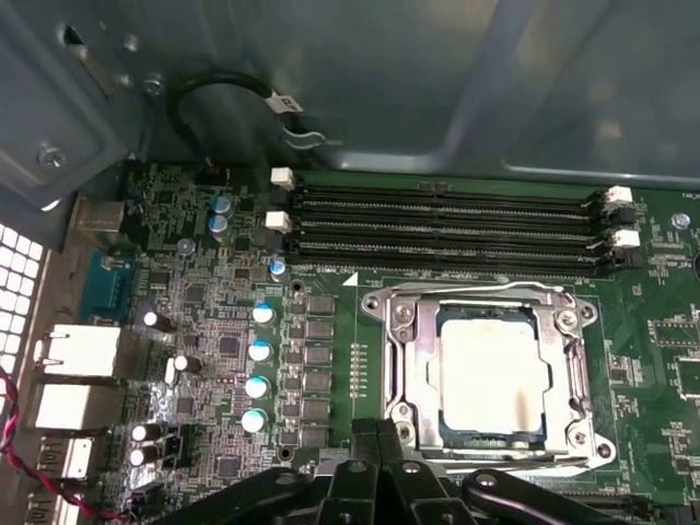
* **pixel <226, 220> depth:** 185 millimeters.
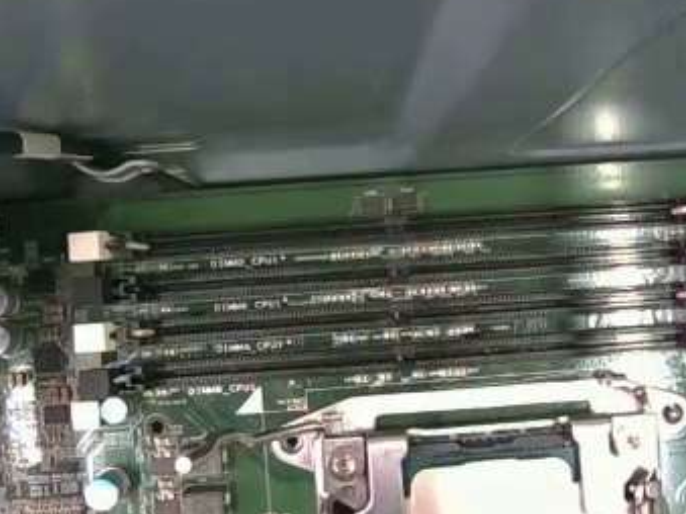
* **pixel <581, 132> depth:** 170 millimeters.
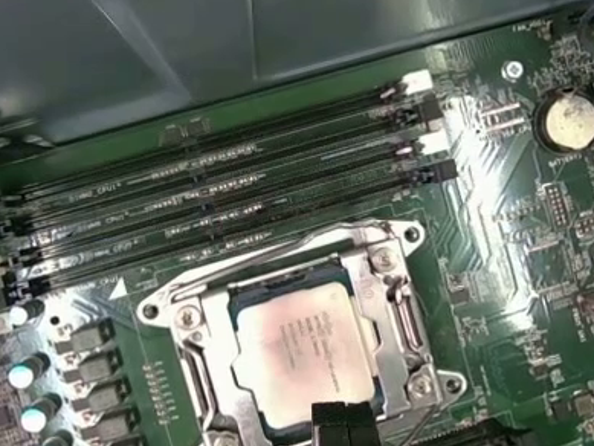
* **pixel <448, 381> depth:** 219 millimeters.
